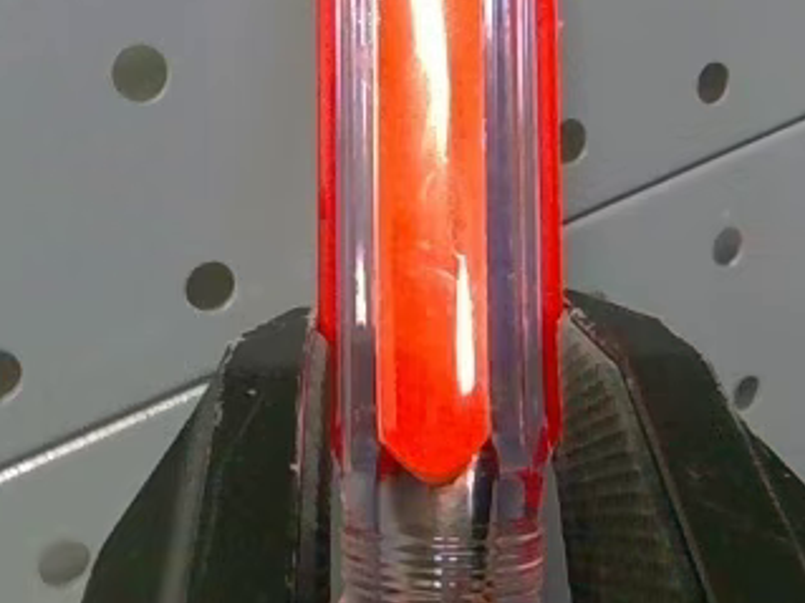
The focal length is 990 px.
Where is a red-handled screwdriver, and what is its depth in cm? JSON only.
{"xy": [427, 213], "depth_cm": 8.8}
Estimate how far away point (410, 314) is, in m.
0.09
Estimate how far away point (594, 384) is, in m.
0.08
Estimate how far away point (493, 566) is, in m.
0.09
